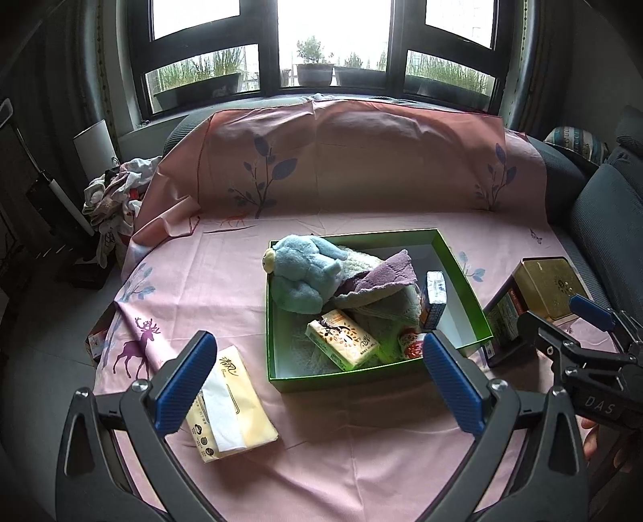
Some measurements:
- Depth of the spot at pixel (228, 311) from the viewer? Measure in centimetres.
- It's about 34.5 cm away.
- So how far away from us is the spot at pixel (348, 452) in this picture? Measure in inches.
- It's roughly 8.6 in from the lens.
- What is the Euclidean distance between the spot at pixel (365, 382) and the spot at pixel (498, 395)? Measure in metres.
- I'd say 0.234 m.
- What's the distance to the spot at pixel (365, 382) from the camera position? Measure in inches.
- Roughly 10.6 in.
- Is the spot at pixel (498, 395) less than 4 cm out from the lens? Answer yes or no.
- No.
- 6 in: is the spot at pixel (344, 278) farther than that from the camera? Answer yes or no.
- Yes.
